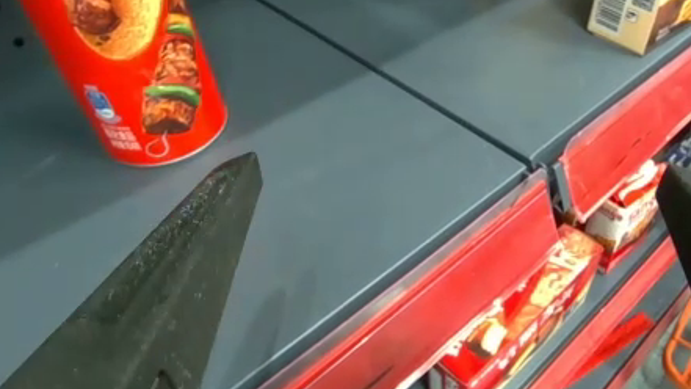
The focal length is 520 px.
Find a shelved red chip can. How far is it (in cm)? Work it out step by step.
Pixel: (144, 58)
Edge pixels: (50, 50), (185, 0)
Span in pixels = √((185 - 50)² + (50 - 0)²) = 144 px
Actual span ≈ 6.1 cm
Depth = focal length · actual span / span in pixels = 520 · 6.1 / 144 = 22.0 cm
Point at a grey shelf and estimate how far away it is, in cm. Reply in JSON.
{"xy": [386, 90], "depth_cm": 30.5}
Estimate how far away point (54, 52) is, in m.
0.227
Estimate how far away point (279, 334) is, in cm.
19.9
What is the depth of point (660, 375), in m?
1.095
